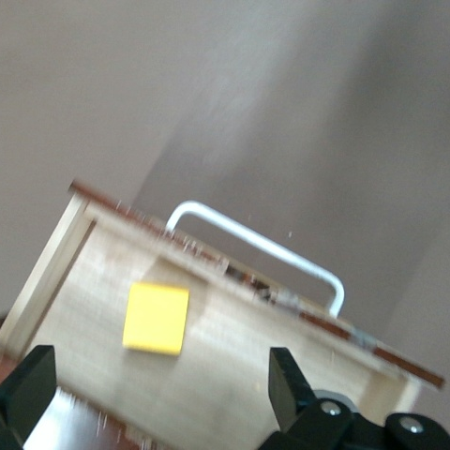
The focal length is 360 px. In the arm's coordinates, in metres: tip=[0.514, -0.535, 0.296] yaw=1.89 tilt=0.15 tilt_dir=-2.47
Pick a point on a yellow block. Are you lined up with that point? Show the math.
Yellow block: pixel (156, 316)
Going straight down, the gripper lands at: (181, 313)
Gap right in the image ≈ -0.021 m
Gap up in the image ≈ -0.002 m
Image right, in the arm's axes = (cos(yaw), sin(yaw)) = (cos(1.89), sin(1.89)) = (-0.314, 0.949)
Image up, in the arm's axes = (-sin(yaw), cos(yaw)) = (-0.949, -0.314)
Move = gap right * image right + gap up * image up = -0.021 * (-0.314, 0.949) + (-0.002) * (-0.949, -0.314) = (0.008, -0.019) m
New position = tip + move = (0.514, -0.535) + (0.008, -0.019) = (0.522, -0.554) m
Distance to move = sqrt(0.008^2 + (-0.019)^2) = 0.021 m
Lined up (within 0.02 m)? 0.021 >= 0.02, so no
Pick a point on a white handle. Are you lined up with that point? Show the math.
White handle: pixel (245, 234)
Going straight down, the gripper lands at: (181, 313)
Gap right in the image ≈ 0.071 m
Gap up in the image ≈ 0.069 m
Image right, in the arm's axes = (cos(yaw), sin(yaw)) = (cos(1.89), sin(1.89)) = (-0.314, 0.949)
Image up, in the arm's axes = (-sin(yaw), cos(yaw)) = (-0.949, -0.314)
Move = gap right * image right + gap up * image up = 0.071 * (-0.314, 0.949) + 0.069 * (-0.949, -0.314) = (-0.088, 0.046) m
New position = tip + move = (0.514, -0.535) + (-0.088, 0.046) = (0.426, -0.489) m
Distance to move = sqrt((-0.088)^2 + 0.046^2) = 0.099 m
Lined up (within 0.02 m)? 0.099 >= 0.02, so no
